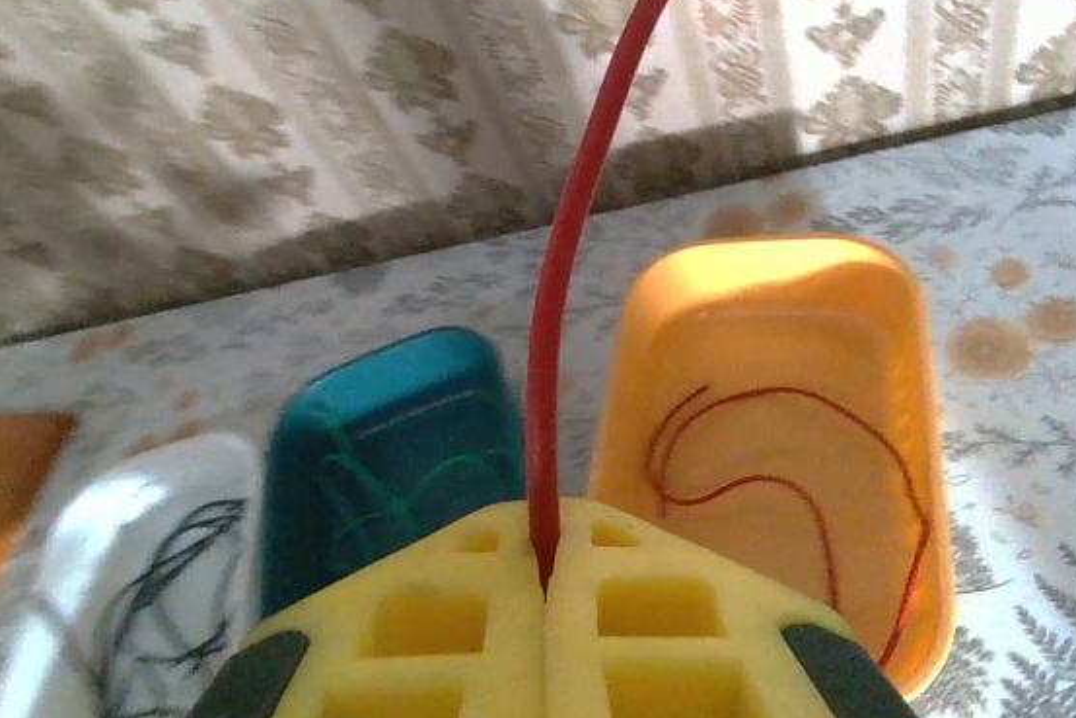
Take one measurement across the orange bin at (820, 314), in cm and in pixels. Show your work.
Physical size ≈ 16.4 cm
Edge pixels: (589, 484), (941, 461)
Size in the image = sqrt((941 - 589)^2 + (484 - 461)^2) = 353 px
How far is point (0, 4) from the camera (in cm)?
49.4
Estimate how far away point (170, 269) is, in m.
0.700
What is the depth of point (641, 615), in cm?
7.2
